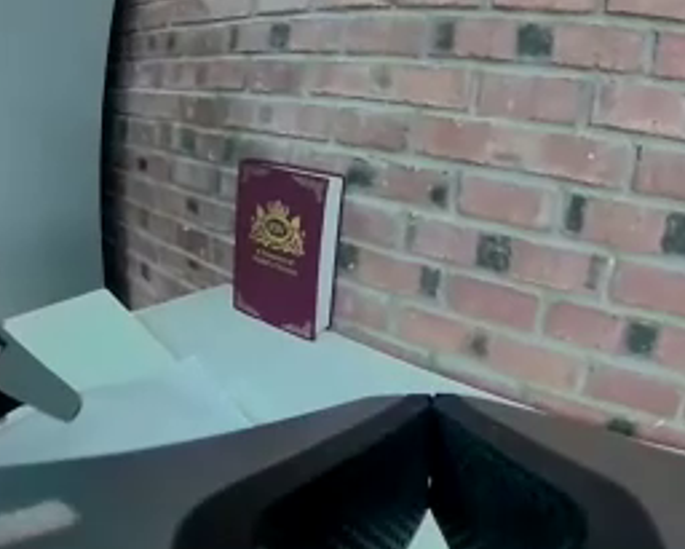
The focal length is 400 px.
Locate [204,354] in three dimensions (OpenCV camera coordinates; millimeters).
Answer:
(-171, 101, 513)

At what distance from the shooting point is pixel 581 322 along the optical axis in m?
0.378

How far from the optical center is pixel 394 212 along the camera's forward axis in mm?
476

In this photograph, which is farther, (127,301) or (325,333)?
(127,301)

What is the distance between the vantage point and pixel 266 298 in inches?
22.48

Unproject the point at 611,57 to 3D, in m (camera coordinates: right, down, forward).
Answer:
(0.249, -0.200, 0.288)

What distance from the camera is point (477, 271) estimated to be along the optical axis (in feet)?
1.420

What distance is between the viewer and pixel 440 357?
0.490 meters

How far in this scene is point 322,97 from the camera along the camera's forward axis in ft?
1.633

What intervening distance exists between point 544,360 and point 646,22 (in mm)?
370

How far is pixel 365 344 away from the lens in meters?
0.551

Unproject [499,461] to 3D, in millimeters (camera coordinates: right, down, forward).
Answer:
(31, 40, 79)

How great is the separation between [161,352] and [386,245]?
0.287 m

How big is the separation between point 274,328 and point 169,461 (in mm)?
501

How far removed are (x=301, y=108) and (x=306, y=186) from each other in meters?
0.122

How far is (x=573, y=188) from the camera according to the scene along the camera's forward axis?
0.347 m

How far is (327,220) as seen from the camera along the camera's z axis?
49.1cm

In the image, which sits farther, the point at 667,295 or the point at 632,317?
the point at 632,317

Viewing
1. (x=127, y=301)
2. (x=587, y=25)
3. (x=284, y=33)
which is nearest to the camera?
(x=587, y=25)

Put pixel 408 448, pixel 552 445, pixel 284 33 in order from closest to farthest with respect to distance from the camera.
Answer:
pixel 552 445 → pixel 408 448 → pixel 284 33

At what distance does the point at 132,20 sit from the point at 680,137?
99.2 cm

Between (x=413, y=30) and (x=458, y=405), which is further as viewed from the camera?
(x=413, y=30)

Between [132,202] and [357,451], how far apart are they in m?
0.907
